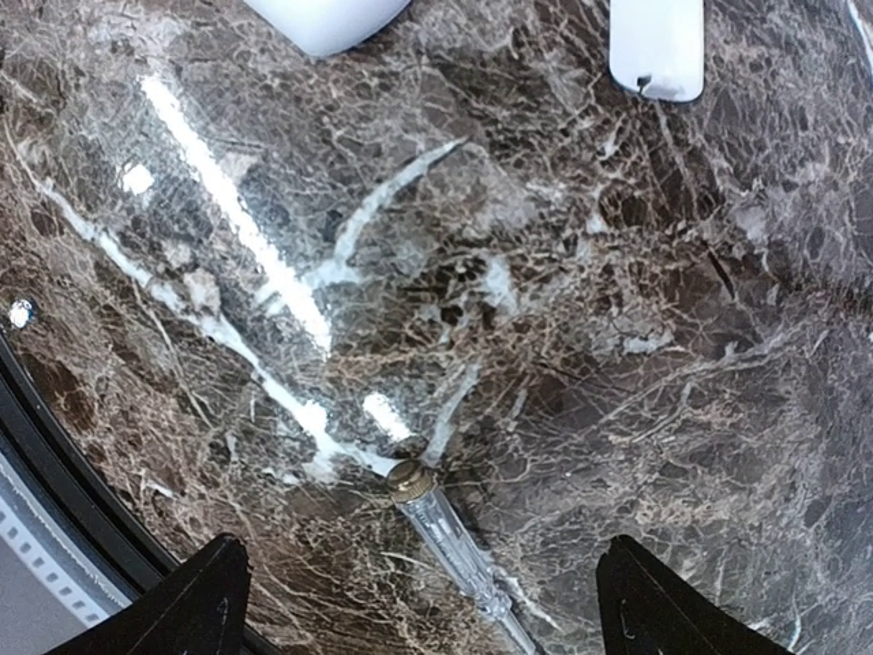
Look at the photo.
Centering the tool tip on the detached white battery cover at (656, 34) calls for a sideways translation of 60 mm right.
For the fingers to point right at the detached white battery cover at (656, 34), the wrist-cam view says move up.
The detached white battery cover at (656, 34) lies ahead of the gripper tips, along the gripper axis, by 56 mm.
